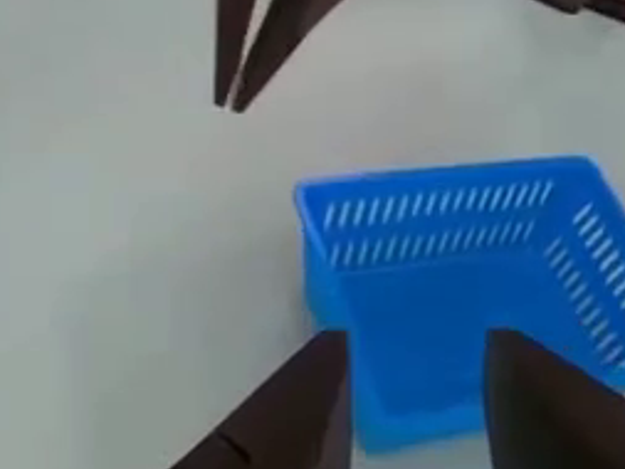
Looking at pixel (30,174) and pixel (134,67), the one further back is pixel (134,67).
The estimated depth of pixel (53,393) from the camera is 31.6 centimetres.
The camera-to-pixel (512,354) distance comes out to 9.4 centimetres.
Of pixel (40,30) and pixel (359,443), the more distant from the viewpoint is pixel (40,30).
